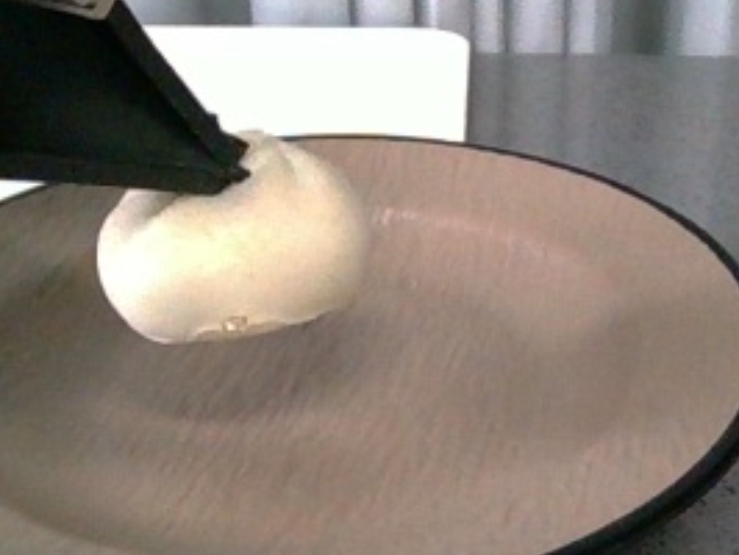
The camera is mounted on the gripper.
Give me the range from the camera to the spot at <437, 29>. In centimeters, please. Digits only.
66.1
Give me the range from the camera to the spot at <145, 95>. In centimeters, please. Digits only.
24.1
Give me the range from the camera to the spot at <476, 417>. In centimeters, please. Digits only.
27.6
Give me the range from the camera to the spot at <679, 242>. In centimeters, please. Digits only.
29.6
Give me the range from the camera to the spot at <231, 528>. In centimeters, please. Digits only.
24.9
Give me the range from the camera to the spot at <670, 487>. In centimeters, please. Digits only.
20.0
